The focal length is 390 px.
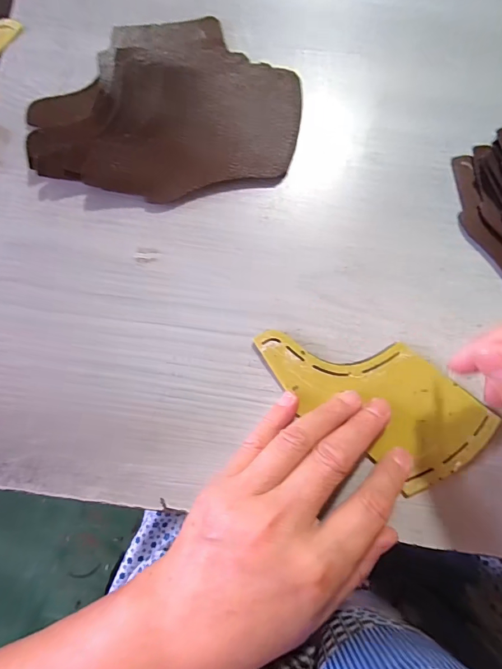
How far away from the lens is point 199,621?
177 mm

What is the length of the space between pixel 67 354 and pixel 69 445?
5.5 centimetres

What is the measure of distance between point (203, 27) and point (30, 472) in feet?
1.032

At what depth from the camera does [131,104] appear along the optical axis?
0.246m

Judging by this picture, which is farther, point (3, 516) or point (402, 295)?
point (3, 516)

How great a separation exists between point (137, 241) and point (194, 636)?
21.7 centimetres

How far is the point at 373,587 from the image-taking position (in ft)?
0.986

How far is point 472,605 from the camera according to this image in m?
0.362

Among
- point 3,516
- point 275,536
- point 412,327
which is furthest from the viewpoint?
point 3,516

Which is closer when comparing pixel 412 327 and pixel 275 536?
pixel 275 536

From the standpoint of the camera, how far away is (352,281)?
250mm

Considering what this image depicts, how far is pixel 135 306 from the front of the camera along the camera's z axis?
24.7 cm

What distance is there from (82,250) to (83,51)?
14.5 cm

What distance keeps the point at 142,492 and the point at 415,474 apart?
0.523 feet

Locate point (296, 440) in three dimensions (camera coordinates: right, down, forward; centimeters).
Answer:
(2.3, 5.4, 19.8)

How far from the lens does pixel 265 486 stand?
0.189m

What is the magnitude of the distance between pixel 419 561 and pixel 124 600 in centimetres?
27.1

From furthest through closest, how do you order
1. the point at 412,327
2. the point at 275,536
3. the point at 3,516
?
1. the point at 3,516
2. the point at 412,327
3. the point at 275,536

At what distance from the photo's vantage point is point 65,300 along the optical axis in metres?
0.246

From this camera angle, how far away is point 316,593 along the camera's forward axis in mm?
166

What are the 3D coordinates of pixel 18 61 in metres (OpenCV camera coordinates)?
(-0.162, -0.191, 0.271)

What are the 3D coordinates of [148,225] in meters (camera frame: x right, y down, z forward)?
(-0.067, -0.072, 0.255)

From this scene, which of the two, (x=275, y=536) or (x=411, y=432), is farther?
(x=411, y=432)
